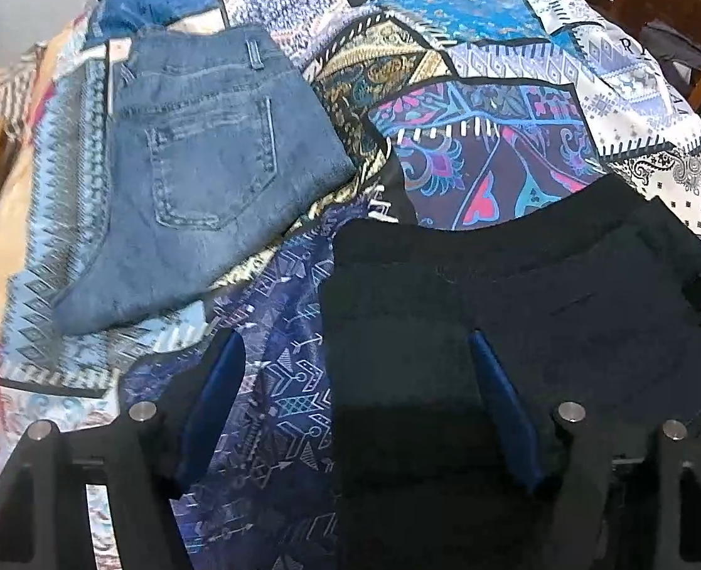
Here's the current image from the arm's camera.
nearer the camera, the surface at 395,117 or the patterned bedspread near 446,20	surface at 395,117
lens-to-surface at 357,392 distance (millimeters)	101
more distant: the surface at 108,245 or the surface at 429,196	surface at 108,245
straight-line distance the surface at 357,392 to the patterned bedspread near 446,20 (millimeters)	309
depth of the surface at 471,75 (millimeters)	233
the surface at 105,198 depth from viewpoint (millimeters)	284
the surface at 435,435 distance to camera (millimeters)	95
